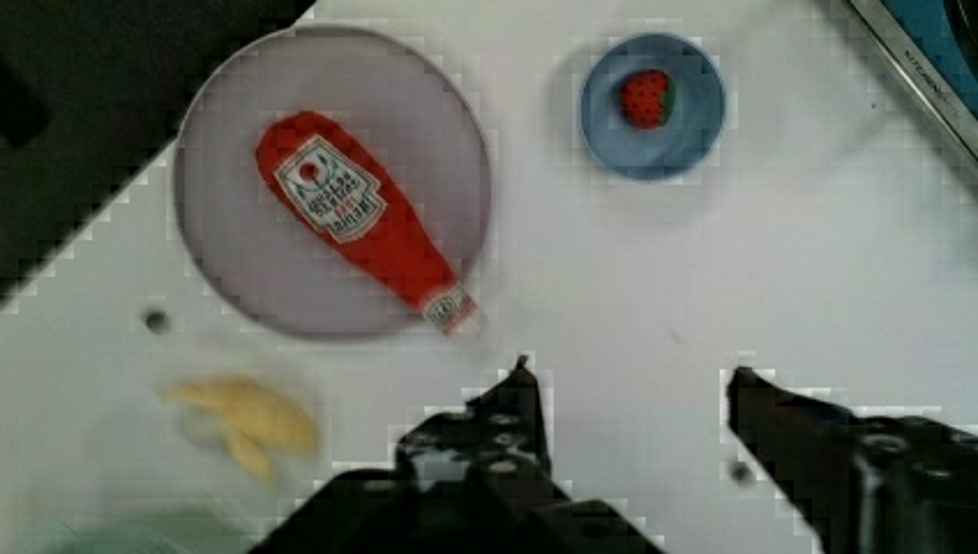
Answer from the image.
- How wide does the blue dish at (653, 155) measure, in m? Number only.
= 0.108
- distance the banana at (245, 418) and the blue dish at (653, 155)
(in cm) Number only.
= 37.1
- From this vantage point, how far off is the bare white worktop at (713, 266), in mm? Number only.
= 567
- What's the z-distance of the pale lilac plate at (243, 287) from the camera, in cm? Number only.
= 54.5
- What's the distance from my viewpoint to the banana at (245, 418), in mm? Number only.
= 546
